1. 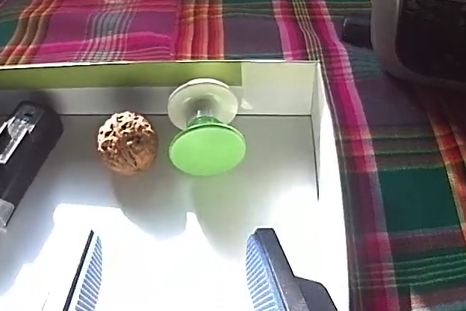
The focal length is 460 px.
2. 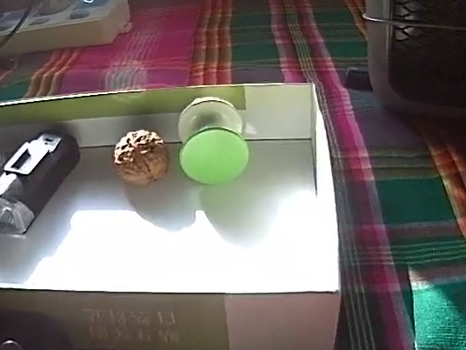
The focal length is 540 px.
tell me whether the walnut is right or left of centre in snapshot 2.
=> left
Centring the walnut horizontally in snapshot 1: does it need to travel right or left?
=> right
